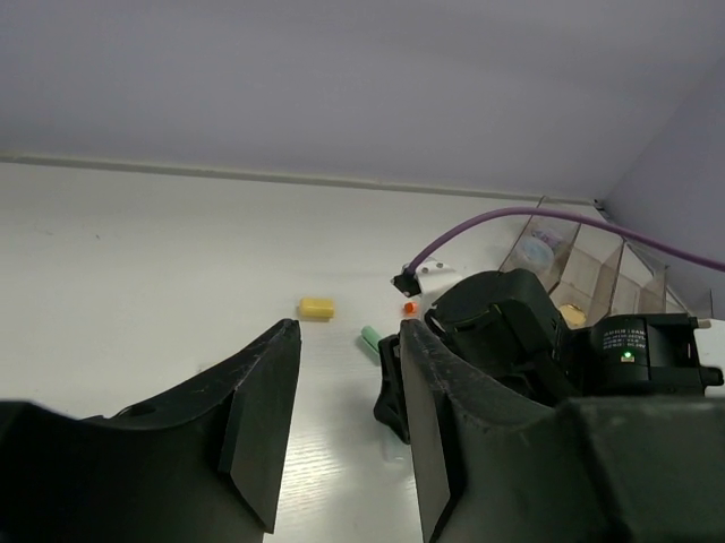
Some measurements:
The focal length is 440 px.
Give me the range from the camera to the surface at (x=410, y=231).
around 709 mm
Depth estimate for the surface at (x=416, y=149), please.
around 775 mm
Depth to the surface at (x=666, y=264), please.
around 839 mm
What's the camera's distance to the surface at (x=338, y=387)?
around 484 mm
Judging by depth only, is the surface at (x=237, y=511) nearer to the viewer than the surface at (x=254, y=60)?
yes
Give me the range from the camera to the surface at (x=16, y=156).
around 608 mm
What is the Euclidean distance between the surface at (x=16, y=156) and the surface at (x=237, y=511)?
around 730 mm
